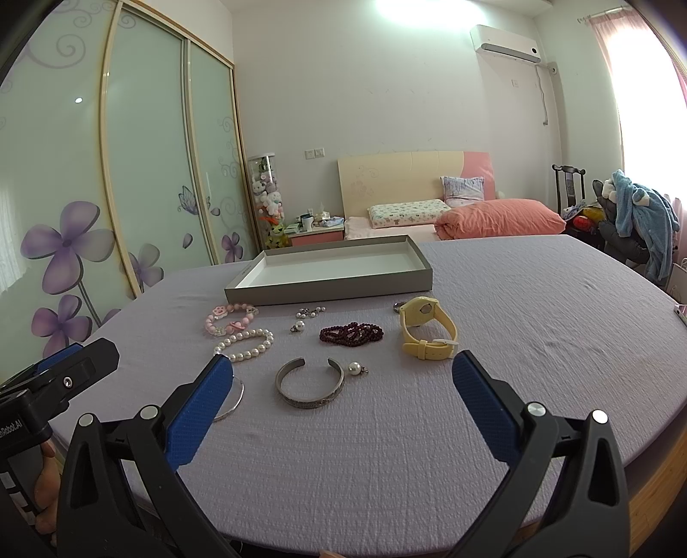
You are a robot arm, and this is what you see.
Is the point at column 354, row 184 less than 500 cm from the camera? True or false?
True
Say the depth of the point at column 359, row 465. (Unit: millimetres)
Depth: 154 mm.
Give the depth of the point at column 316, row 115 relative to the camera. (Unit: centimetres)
The depth is 208.4 cm.
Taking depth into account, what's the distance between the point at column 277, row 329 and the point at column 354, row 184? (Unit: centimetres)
Roughly 212.7 cm.
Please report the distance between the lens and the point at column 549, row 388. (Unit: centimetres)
The depth is 17.1 cm.
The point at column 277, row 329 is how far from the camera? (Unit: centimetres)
33.7 cm.
